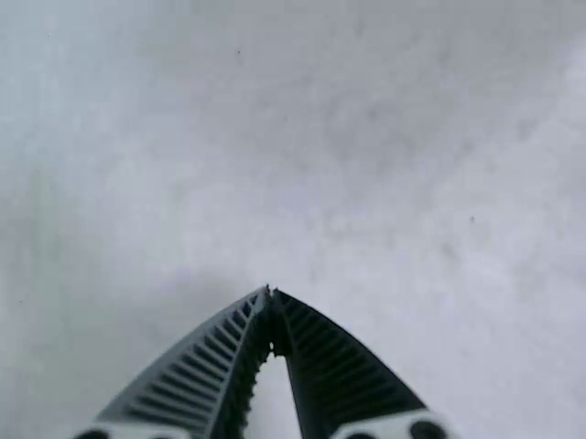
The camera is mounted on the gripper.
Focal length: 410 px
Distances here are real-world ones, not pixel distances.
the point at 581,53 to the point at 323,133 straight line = 11.2 cm
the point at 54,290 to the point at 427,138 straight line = 15.7 cm
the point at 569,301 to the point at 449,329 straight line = 4.3 cm
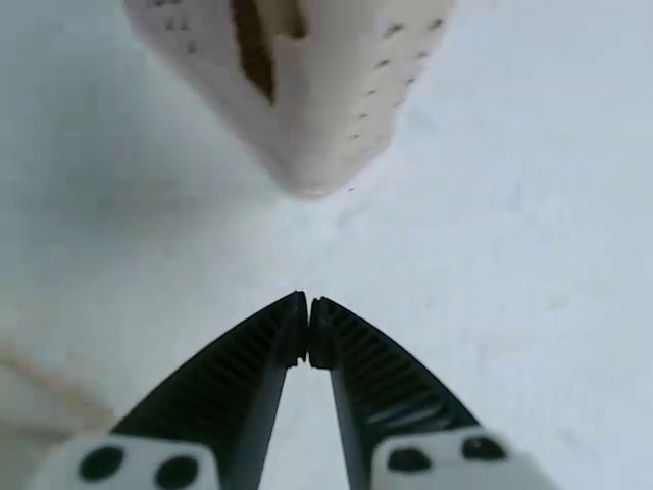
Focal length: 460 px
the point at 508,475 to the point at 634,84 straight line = 29.5 cm
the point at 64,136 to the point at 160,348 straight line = 11.4 cm
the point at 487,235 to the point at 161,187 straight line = 16.7 cm
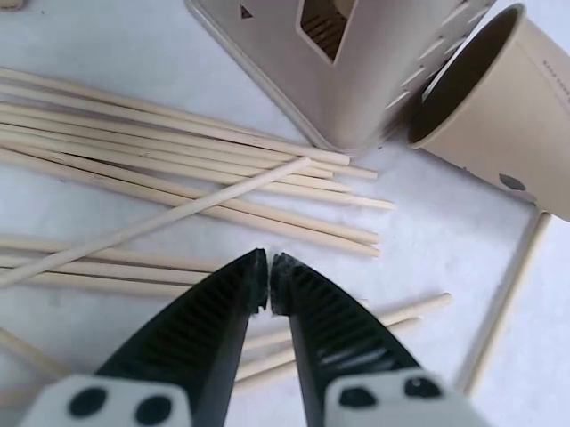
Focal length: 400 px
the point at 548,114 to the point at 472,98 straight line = 3.3 cm
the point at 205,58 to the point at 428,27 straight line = 13.6 cm
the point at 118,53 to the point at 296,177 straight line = 11.9 cm
